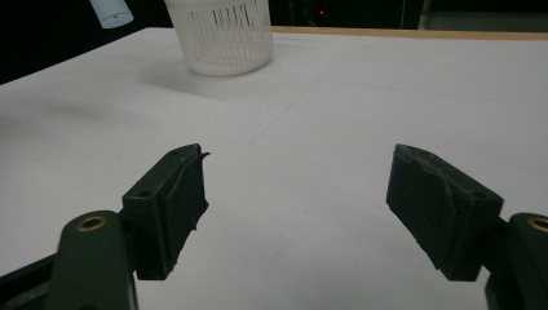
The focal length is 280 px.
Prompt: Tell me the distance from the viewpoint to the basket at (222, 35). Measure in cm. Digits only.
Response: 32.8

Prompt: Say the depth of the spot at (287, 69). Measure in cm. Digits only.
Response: 35.4

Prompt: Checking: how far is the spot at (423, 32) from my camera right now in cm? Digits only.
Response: 40.7

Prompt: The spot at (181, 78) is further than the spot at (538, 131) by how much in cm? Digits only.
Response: 17.6

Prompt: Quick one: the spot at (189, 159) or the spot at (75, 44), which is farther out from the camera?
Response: spot at (75, 44)

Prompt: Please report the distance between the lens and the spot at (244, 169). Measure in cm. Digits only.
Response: 21.6

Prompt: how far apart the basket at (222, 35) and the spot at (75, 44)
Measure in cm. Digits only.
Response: 56.1

